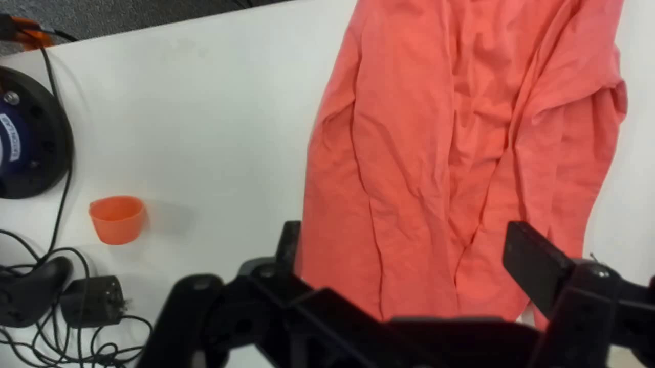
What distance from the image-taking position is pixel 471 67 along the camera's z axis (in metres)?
0.427

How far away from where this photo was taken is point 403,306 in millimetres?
506

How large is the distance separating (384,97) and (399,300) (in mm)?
268

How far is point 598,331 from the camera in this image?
0.273ft

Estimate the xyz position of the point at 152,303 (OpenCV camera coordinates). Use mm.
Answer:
(-246, 164, 522)

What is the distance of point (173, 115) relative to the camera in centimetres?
44.8

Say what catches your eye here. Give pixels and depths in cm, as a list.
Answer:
- orange cup [117,220]: 45.5 cm
- sweatshirt [404,128]: 43.4 cm

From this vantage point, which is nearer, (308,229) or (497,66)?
(497,66)

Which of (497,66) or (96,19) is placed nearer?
(497,66)

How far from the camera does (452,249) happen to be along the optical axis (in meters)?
0.482

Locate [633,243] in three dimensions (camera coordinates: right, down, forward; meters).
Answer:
(0.409, 0.077, 0.506)

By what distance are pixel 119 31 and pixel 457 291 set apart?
116.5 centimetres

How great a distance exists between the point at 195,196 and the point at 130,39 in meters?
0.195

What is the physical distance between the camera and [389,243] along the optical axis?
48.3cm

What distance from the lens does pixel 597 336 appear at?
0.268 feet

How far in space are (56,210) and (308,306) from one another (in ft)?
1.700

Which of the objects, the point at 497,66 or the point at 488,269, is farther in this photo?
the point at 488,269

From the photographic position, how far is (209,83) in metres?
0.438
